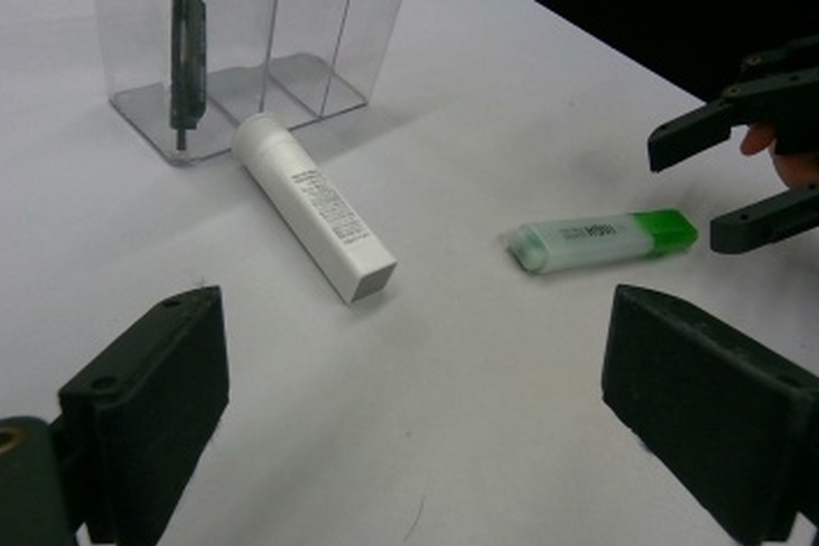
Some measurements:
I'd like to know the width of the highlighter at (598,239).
0.024 meters
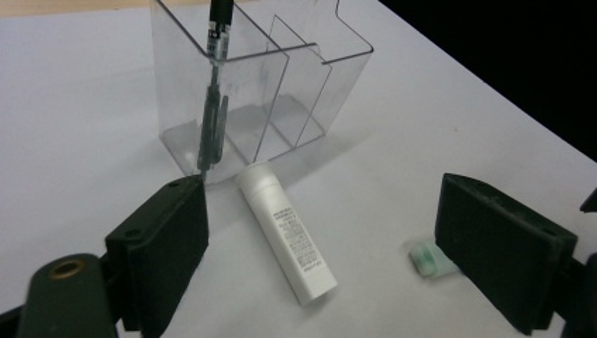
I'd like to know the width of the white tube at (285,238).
0.023 meters
